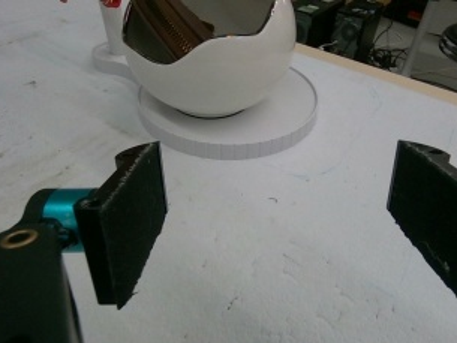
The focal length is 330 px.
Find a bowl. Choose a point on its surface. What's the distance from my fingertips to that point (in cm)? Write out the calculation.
Where the fingertips would meet: at (277, 198), depth: about 11.2 cm
Bowl: at (210, 68), depth: about 21.0 cm
Ahead = object depth - fingertip depth = 21.0 - 11.2 = 9.8 cm
Right of the fingertips: about -3.5 cm
Down from the fingertips: about -7.8 cm
Total distance = sqrt(ahead^2 + right^2 + down^2) = sqrt(9.8^2 + (-3.5)^2 + (-7.8)^2) = 13.0 cm
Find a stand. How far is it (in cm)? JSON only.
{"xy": [234, 126], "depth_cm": 26.6}
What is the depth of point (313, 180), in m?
0.24
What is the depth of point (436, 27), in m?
1.53
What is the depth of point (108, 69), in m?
0.34
